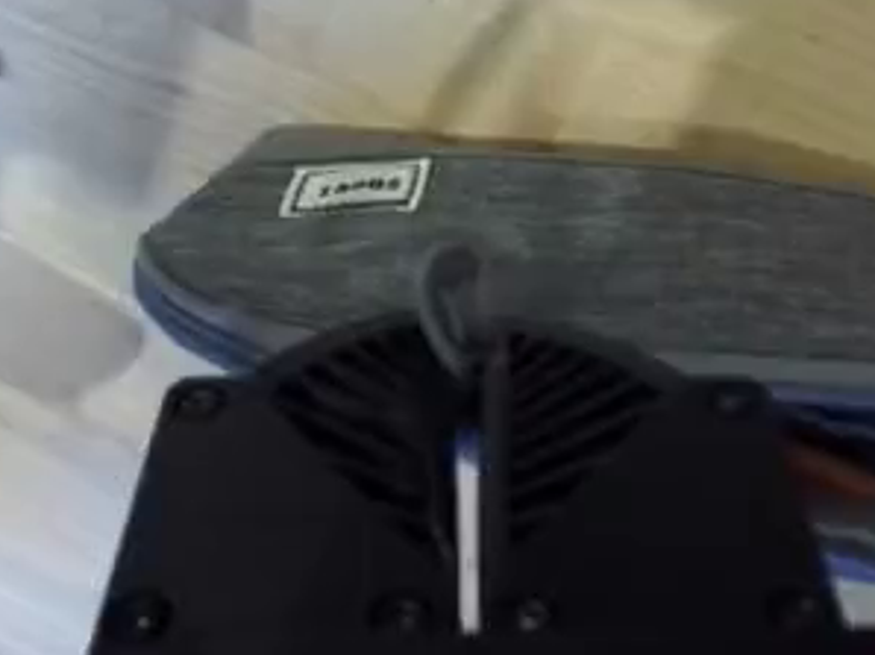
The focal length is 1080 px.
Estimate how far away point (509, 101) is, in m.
0.307
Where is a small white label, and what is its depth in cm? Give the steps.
Pixel: (368, 183)
Edges: (285, 191), (422, 184)
Apparent size = sqrt((422 - 285)**2 + (191 - 184)**2) = 137 px
Physical size ~ 3.6 cm
Depth = focal length * physical size / apparent size = 1080 * 3.6 / 137 = 28.4 cm
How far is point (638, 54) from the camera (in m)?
0.298
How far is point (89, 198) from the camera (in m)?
0.338
